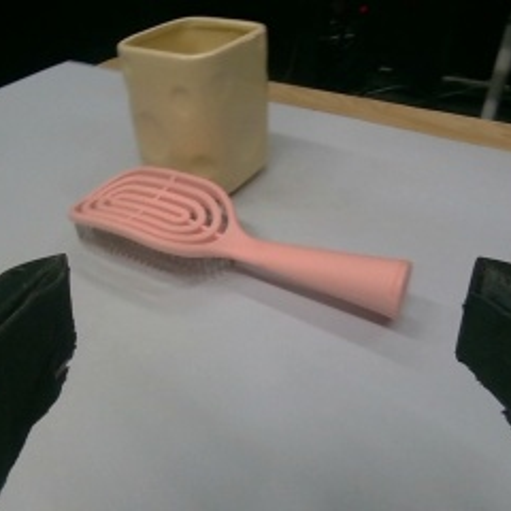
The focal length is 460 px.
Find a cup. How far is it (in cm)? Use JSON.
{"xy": [192, 60], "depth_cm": 27.9}
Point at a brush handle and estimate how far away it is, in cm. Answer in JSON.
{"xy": [360, 279], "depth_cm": 23.6}
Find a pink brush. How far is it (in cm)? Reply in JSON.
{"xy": [158, 207], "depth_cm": 30.2}
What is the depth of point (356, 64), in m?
1.899
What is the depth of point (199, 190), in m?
0.307
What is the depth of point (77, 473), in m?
0.202
